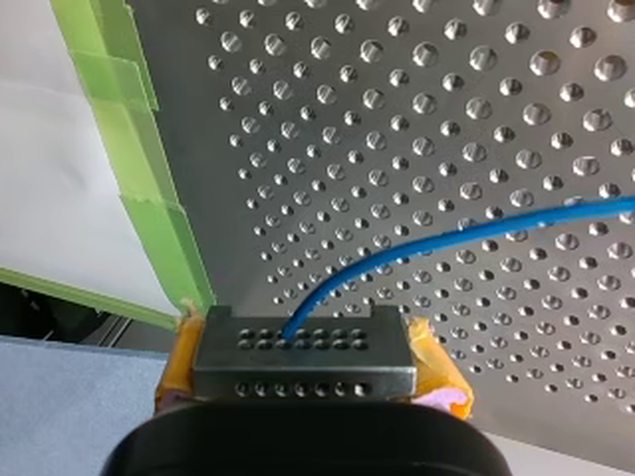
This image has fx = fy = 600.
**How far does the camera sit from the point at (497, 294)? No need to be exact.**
0.29 metres

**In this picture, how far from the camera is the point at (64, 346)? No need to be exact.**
0.47 metres

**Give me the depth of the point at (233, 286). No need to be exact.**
0.38 metres

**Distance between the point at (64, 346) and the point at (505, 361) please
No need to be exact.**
0.34 metres

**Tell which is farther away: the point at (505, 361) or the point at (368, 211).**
The point at (505, 361)

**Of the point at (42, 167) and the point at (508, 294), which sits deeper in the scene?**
The point at (42, 167)

